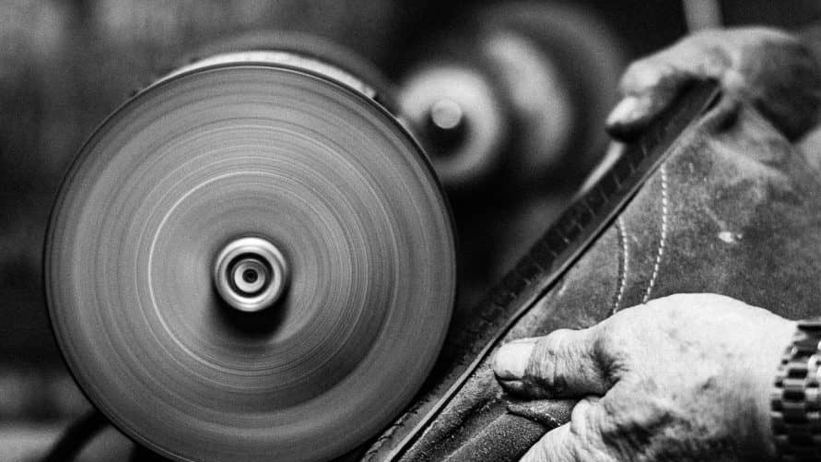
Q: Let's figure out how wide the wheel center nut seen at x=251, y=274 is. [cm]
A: 3.0 centimeters
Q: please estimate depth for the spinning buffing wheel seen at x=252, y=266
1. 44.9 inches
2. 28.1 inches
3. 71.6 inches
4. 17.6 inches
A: 4.
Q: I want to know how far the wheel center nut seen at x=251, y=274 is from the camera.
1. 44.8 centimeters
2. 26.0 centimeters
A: 1.
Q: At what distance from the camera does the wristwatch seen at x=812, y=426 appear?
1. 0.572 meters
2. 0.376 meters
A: 2.
